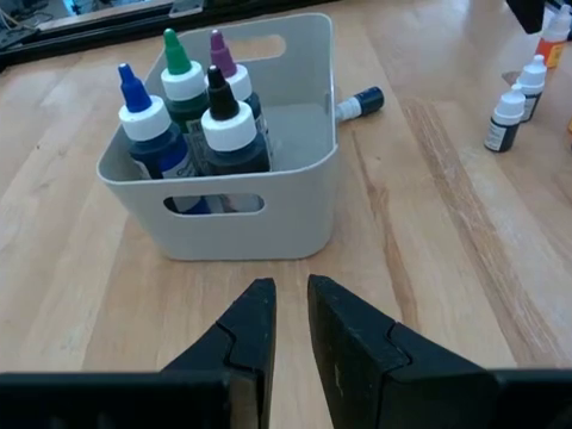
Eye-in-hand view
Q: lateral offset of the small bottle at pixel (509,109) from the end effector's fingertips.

16.3 cm to the right.

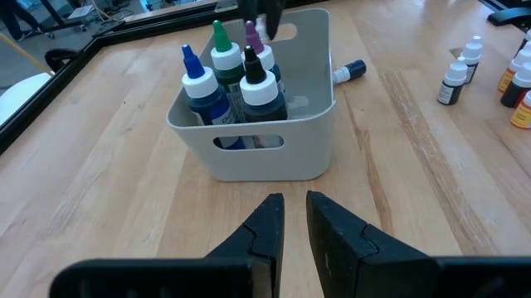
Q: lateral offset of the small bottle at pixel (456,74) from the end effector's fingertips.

17.0 cm to the right.

